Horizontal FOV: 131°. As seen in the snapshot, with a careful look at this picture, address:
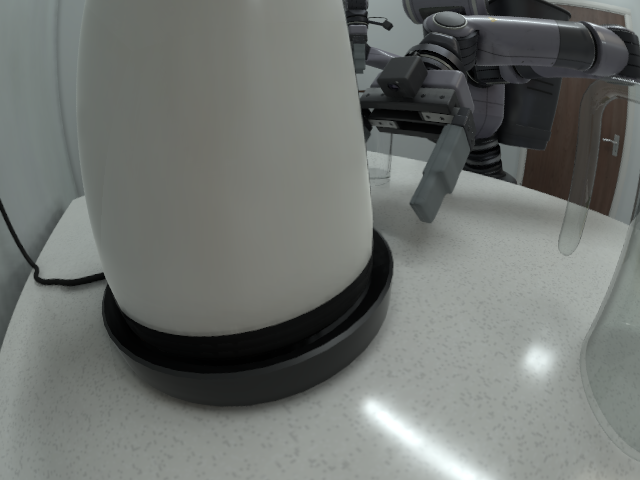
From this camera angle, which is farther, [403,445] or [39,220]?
[39,220]

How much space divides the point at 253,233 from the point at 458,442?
0.344ft

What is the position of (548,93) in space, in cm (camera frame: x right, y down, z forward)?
(62.5, -40.0, 50.5)

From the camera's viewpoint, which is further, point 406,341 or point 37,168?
point 37,168

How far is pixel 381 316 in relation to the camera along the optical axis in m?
0.127

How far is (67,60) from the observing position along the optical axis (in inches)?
17.23

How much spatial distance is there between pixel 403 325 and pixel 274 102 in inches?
4.65

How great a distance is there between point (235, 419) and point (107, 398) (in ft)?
0.222

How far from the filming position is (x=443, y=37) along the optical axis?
20.4 centimetres

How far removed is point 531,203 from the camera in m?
0.285

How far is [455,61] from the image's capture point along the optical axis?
0.658ft

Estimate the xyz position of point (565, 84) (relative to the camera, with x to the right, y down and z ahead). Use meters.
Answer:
(1.746, -1.106, 1.208)

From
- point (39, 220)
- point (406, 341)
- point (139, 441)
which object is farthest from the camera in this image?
point (39, 220)

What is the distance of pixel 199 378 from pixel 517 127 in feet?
2.756

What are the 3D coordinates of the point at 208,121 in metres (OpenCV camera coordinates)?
(-0.030, -0.032, 0.066)

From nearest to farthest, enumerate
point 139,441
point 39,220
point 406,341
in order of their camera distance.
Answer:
point 139,441 → point 406,341 → point 39,220

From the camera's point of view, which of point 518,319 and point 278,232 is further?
point 518,319

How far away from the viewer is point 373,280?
5.64 inches

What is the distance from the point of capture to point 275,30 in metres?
0.065

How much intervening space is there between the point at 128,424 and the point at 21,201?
396 mm

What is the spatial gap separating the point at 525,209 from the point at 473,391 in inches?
10.57

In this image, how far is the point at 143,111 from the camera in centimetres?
6.1

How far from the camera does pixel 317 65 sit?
7.8 cm
